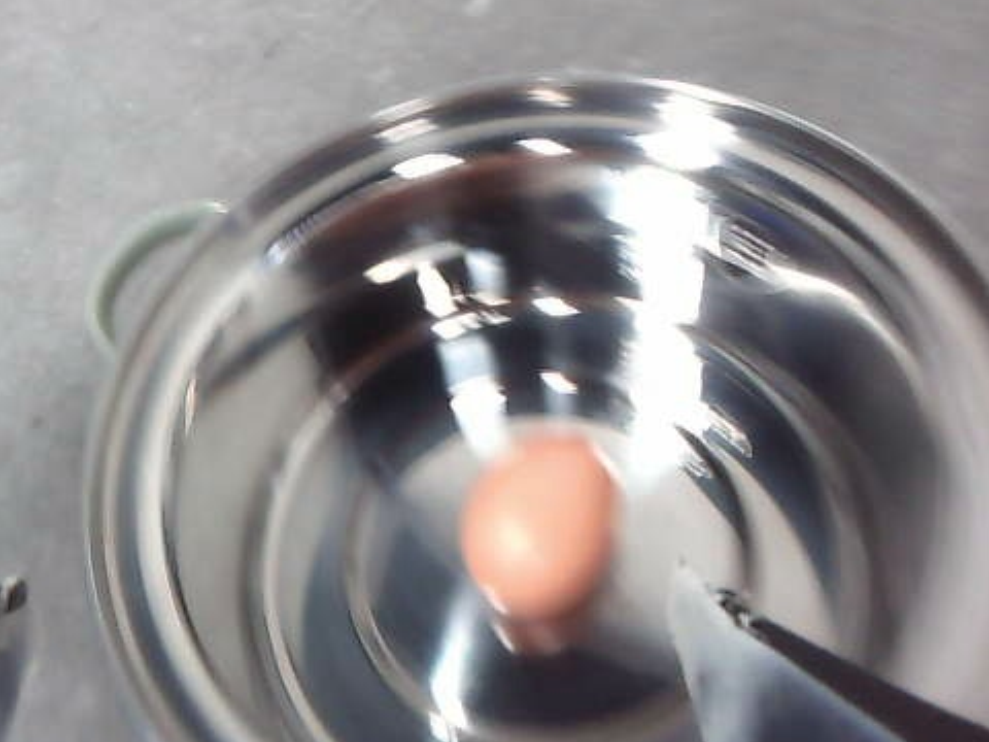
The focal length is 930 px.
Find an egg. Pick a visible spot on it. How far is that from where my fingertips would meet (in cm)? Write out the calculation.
Where the fingertips would meet: pixel (361, 605), depth ≈ 13.4 cm
Egg: pixel (538, 524), depth ≈ 27.1 cm
Ahead = object depth - fingertip depth = 27.1 - 13.4 = 13.7 cm
Right of the fingertips ≈ 5.1 cm
Down from the fingertips ≈ 0.3 cm
Straight-line distance = √(ahead² + right² + down²) = √(13.7² + 5.1² + 0.3²) = 14.6 cm
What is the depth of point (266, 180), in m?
0.295
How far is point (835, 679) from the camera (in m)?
0.102
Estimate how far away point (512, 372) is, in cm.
33.9
